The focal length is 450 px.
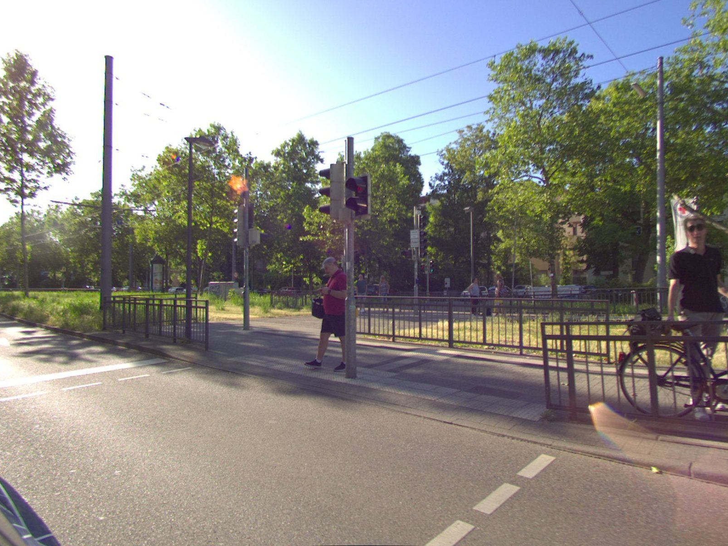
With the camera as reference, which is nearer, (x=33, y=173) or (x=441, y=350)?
(x=441, y=350)

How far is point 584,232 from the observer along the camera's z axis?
55.0 m

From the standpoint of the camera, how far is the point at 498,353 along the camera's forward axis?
8.48 metres

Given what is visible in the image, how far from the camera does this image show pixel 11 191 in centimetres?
2325

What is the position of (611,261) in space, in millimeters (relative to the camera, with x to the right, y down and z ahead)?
(27093, -1239, 49419)

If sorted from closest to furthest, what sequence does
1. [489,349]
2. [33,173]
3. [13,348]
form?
[489,349] < [13,348] < [33,173]

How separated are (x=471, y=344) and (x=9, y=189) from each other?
24356 mm

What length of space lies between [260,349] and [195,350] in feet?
4.48

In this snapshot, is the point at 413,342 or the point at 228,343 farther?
the point at 228,343

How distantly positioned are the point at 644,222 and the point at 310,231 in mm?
35606

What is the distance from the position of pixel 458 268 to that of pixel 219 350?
44523 mm

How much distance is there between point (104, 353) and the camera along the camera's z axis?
1064cm

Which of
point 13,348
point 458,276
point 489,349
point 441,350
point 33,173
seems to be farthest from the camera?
point 458,276

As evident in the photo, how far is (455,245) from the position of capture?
53751 millimetres

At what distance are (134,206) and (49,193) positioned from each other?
32167 mm

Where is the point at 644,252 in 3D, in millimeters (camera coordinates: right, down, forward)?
(29046, -2073, 46812)

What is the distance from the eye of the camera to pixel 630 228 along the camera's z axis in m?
50.9

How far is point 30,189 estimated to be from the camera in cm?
2375

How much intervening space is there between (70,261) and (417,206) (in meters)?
64.6

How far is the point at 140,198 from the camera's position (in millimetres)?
49809

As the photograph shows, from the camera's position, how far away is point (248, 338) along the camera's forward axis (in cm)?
1200

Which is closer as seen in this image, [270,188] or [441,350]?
[441,350]

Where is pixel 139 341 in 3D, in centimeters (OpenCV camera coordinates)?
(-574, 170, 1165)
